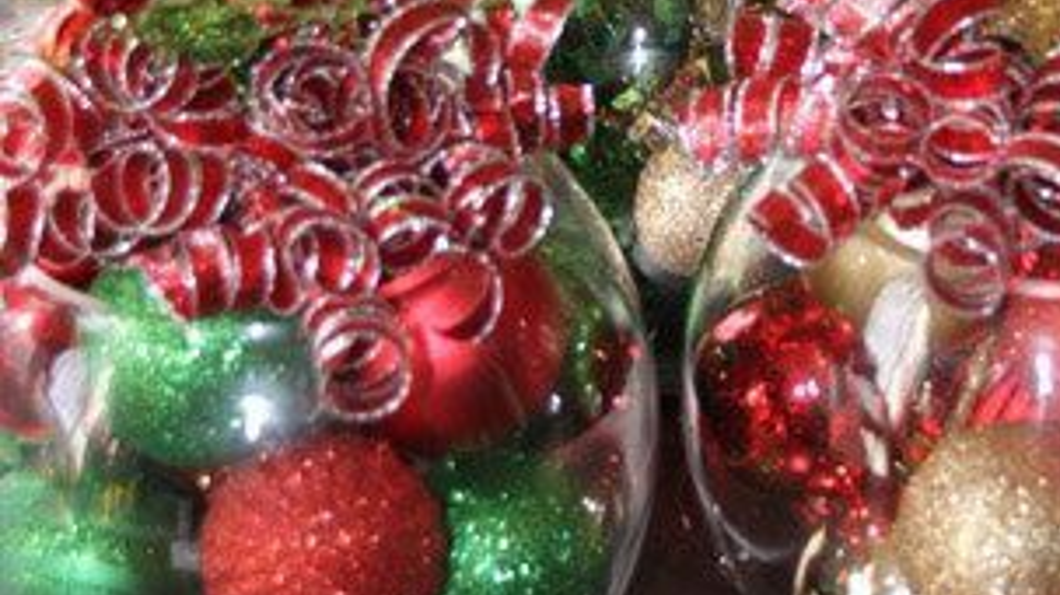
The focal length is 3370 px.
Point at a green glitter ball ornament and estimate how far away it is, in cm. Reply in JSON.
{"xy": [194, 376], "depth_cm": 82.4}
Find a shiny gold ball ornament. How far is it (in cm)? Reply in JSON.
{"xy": [1019, 544], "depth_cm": 81.6}
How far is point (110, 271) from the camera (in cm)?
84.4
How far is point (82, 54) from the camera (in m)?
0.845
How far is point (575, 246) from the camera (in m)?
0.895
